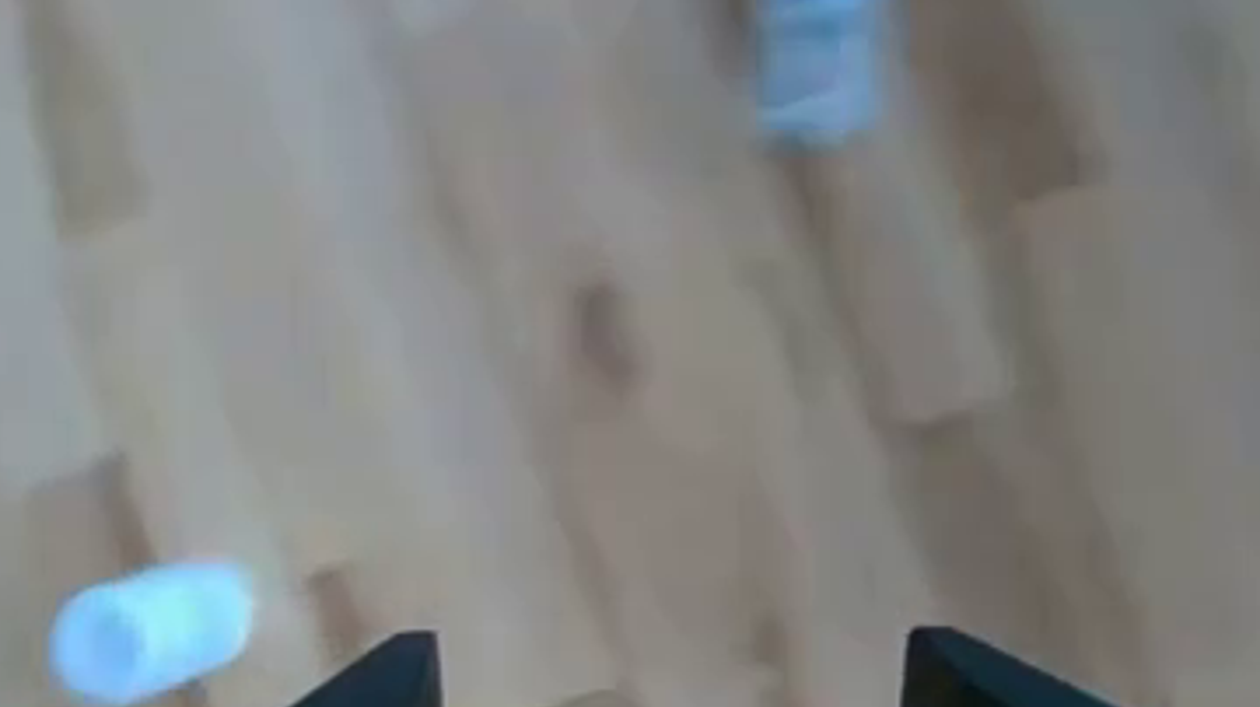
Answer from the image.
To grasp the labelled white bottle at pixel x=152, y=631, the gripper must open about 1.2 in.
